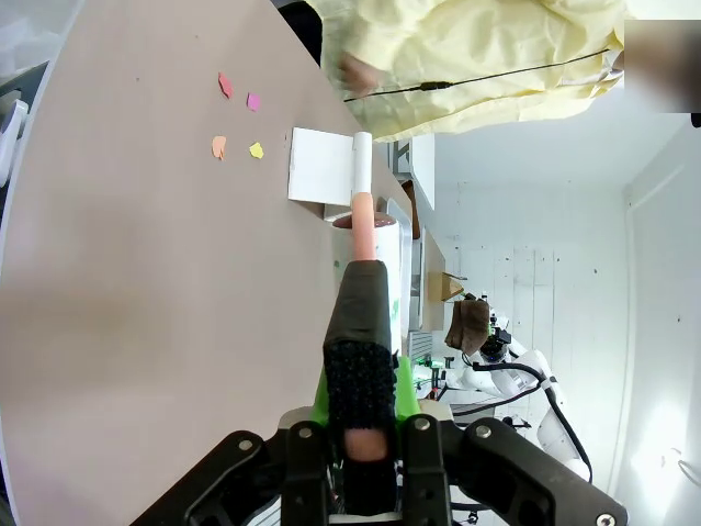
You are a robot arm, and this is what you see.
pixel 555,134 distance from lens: 3293 mm
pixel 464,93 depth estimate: 774 mm
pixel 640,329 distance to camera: 3235 mm
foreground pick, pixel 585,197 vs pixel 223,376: pixel 223,376
